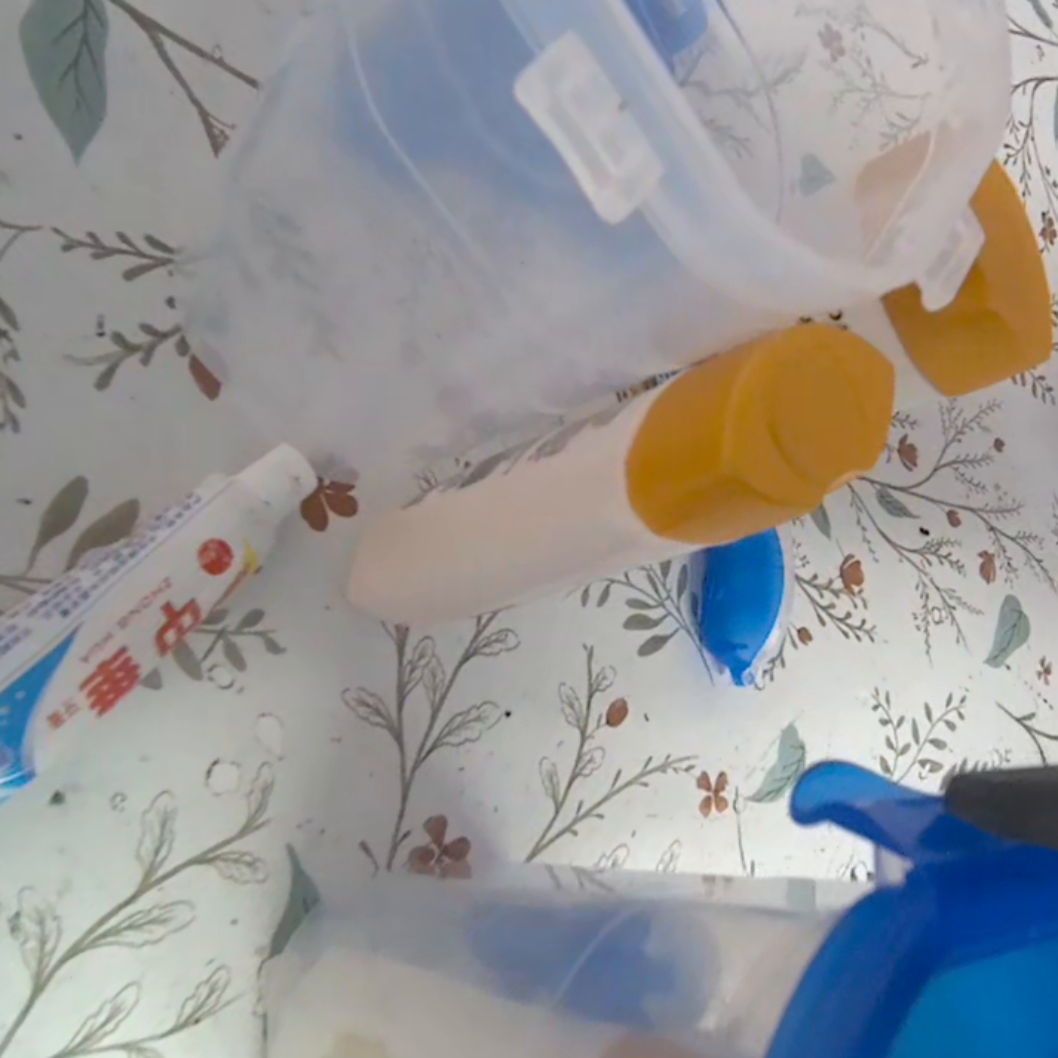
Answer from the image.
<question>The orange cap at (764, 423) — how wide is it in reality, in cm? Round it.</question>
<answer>2 cm.</answer>
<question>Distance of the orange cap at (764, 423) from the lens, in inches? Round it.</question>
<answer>5 in.</answer>
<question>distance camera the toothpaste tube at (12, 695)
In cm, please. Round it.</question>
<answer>17 cm.</answer>
